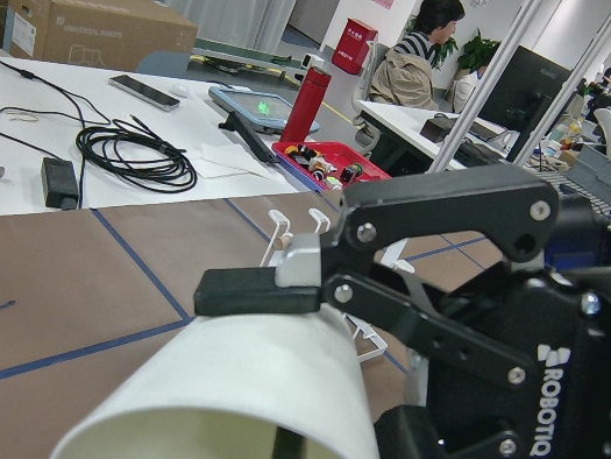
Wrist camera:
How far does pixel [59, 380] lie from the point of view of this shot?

51.1 centimetres

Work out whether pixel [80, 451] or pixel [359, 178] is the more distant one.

Pixel [359, 178]

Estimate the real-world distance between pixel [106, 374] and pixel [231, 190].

64.0 centimetres

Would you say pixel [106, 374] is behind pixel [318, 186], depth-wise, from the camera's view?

No

